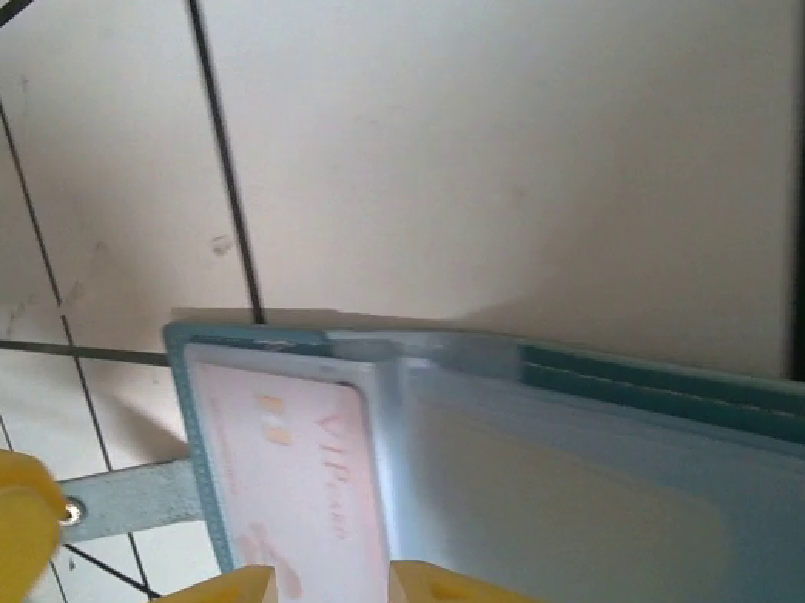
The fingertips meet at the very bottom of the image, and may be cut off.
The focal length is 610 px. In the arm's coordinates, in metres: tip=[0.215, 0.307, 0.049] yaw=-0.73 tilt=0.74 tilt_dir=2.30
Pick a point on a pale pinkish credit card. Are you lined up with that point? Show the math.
Pale pinkish credit card: pixel (286, 437)
Going straight down, the gripper lands at: (453, 495)
Offset right in the picture: about -0.040 m
Offset up in the picture: about 0.002 m
Picture right, in the arm's axes = (cos(yaw), sin(yaw)) = (cos(-0.73), sin(-0.73)) = (0.745, -0.667)
Picture up, in the arm's axes = (-sin(yaw), cos(yaw)) = (0.667, 0.745)
Move = offset right * picture right + offset up * picture up = -0.040 * (0.745, -0.667) + 0.002 * (0.667, 0.745) = (-0.028, 0.028) m
New position = tip + move = (0.215, 0.307) + (-0.028, 0.028) = (0.187, 0.335) m
Distance to move = sqrt((-0.028)^2 + 0.028^2) = 0.040 m
Lined up (within 0.02 m)? 0.040 >= 0.02, so no
